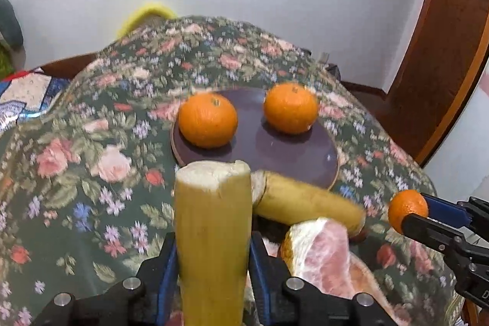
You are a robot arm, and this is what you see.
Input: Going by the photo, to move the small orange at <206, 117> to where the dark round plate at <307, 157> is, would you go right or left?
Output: right
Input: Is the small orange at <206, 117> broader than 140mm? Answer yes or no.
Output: no
